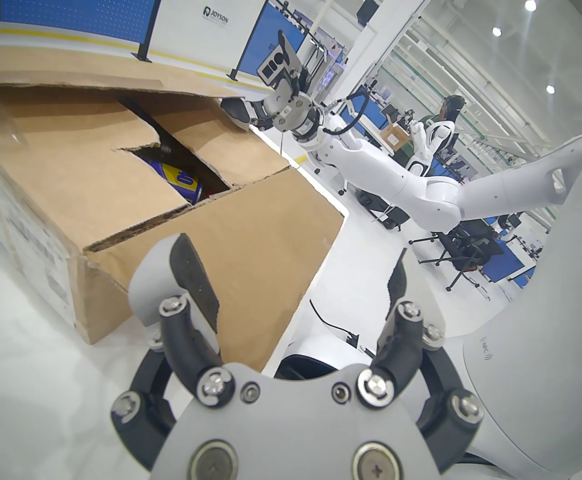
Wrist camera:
Tell me the distance from the camera to the spot at pixel (x=248, y=88). Round it.
Answer: From the lens, the spot at pixel (x=248, y=88) is about 11 feet away.
What distance separates the spot at pixel (x=461, y=91) from the camera? Round it.
Answer: Along the camera's viewing axis, the spot at pixel (x=461, y=91) is 16 feet out.
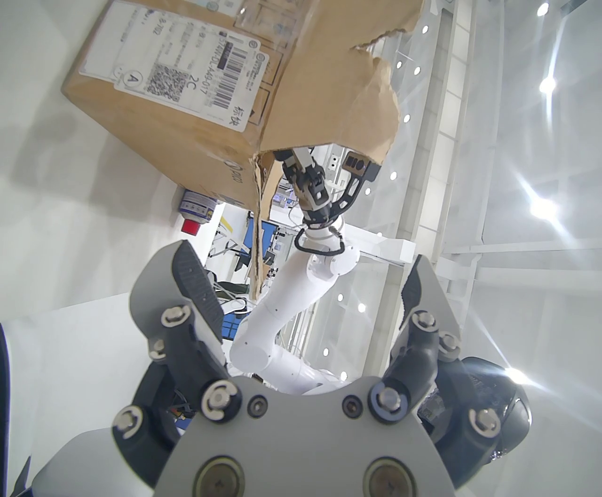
Tell me the distance from the camera to the spot at pixel (x=360, y=285). Round it.
Answer: From the lens, the spot at pixel (x=360, y=285) is about 21 feet away.
What distance separates the spot at pixel (x=451, y=123) from the camera? Round it.
Answer: Along the camera's viewing axis, the spot at pixel (x=451, y=123) is 17 feet out.
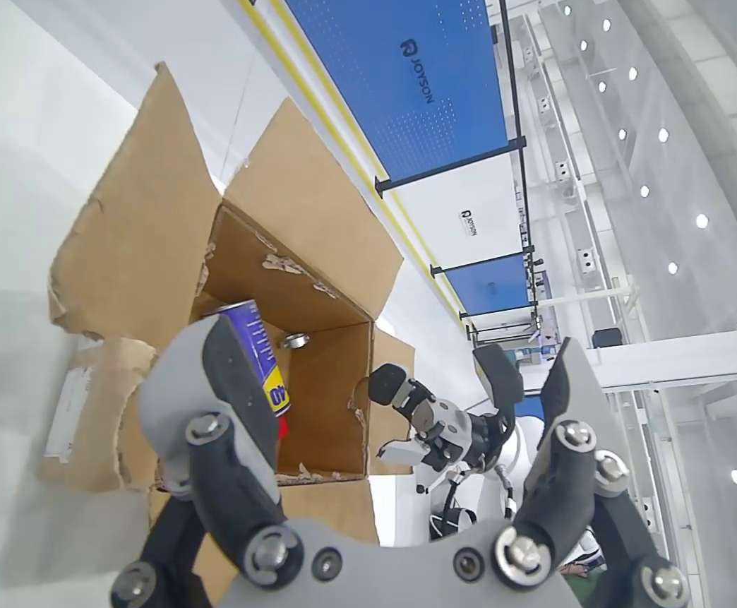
Tell me the distance from the camera to the spot at pixel (x=162, y=36). Round it.
Answer: From the lens, the spot at pixel (x=162, y=36) is about 4 feet away.
What distance separates the spot at pixel (x=423, y=509) from the camera? Round it.
Answer: Along the camera's viewing axis, the spot at pixel (x=423, y=509) is 8 feet out.
